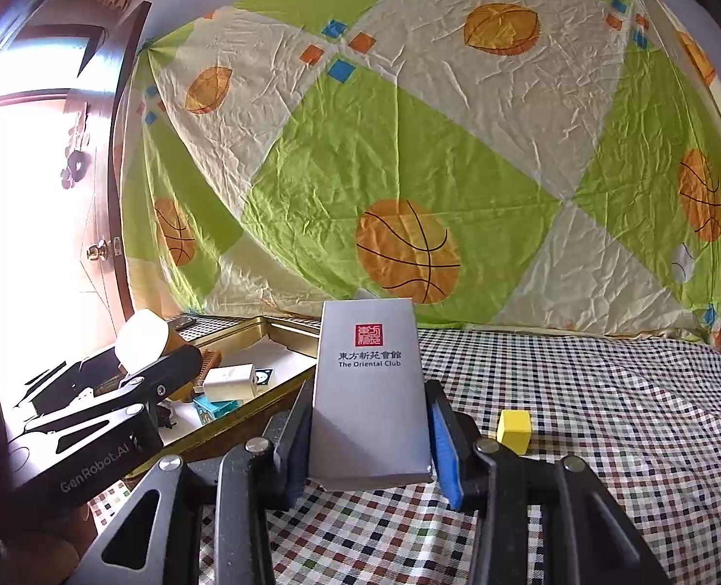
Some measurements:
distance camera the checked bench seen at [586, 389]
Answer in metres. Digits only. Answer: 0.259
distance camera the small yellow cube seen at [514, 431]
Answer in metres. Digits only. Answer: 0.192
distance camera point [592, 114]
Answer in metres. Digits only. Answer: 0.283
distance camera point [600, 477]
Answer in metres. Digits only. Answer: 0.142
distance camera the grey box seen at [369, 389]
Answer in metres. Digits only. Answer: 0.102
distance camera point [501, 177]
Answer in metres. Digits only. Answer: 0.362
